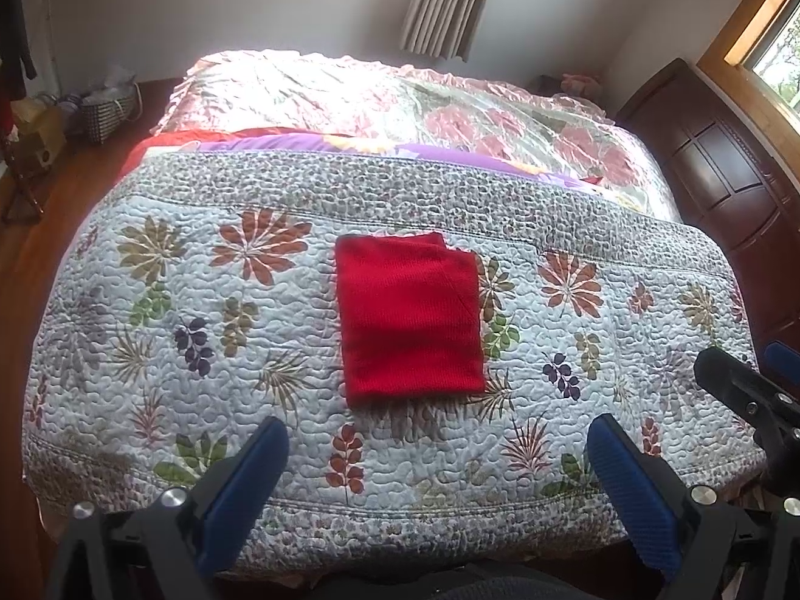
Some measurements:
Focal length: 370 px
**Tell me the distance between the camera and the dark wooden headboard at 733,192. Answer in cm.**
108.0 centimeters.

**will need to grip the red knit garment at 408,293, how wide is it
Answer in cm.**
22.2 centimeters.

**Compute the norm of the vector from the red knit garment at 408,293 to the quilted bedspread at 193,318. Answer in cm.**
35.1 centimeters.

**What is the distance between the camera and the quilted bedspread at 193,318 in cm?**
48.9 centimeters.

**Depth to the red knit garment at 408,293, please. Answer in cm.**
58.9 centimeters.

